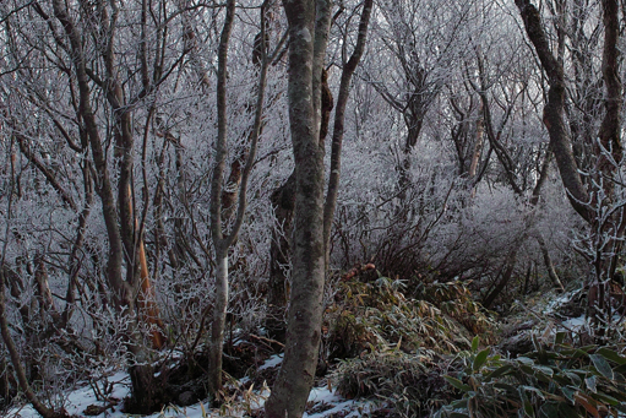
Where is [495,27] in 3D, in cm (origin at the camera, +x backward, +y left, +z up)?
(-1064, -270, 267)

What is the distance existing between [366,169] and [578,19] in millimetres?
2924

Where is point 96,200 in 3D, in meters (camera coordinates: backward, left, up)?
(-6.49, 1.84, 0.07)

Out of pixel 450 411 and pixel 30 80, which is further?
pixel 30 80

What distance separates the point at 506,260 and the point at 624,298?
137 inches

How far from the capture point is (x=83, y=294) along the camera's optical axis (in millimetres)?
5619

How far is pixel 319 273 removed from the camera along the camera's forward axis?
2605mm

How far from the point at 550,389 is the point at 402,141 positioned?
7.67 metres

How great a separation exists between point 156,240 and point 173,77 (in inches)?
63.8

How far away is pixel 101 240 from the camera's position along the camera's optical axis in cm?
636

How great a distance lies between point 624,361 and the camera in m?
2.66

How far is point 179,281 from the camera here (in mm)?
5415

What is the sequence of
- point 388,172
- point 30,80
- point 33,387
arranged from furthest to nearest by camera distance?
point 388,172 > point 30,80 > point 33,387

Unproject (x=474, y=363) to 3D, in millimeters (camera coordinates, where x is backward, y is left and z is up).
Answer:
(-2883, -653, -623)

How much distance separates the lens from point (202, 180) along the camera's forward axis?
652 centimetres

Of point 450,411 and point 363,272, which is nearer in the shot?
point 450,411

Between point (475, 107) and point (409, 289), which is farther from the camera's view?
point (475, 107)

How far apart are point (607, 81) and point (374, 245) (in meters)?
2.89

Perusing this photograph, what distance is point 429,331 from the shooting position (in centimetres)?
462

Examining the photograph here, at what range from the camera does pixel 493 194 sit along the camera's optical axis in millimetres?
7799

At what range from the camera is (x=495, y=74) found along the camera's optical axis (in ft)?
39.1

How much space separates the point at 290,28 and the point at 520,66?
10221 millimetres

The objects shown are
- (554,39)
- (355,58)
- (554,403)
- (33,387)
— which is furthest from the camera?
(554,39)
